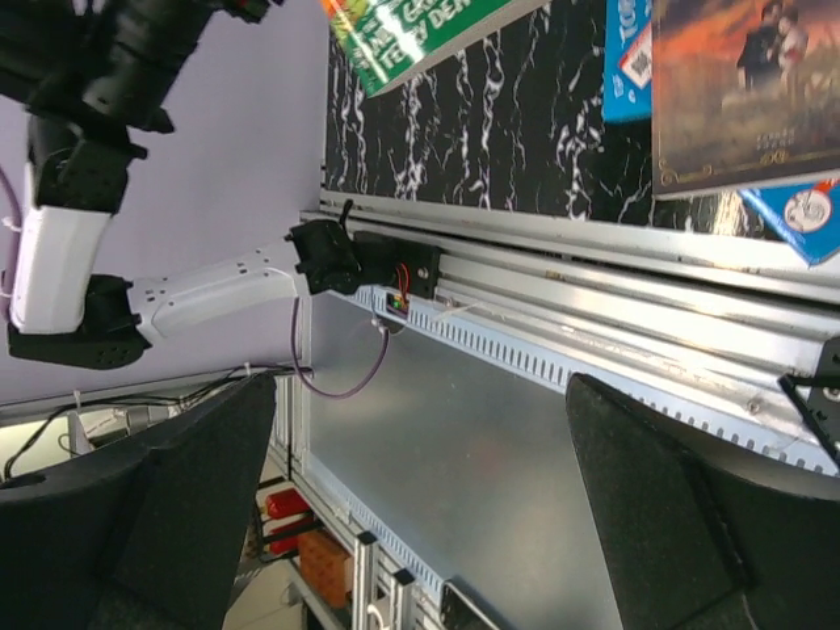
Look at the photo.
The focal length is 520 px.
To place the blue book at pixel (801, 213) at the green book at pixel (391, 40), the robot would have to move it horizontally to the left in the image.
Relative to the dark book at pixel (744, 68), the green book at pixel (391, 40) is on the left in the image.
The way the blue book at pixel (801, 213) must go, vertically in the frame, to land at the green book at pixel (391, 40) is up.
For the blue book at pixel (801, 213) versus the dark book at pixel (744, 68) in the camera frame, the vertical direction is down.
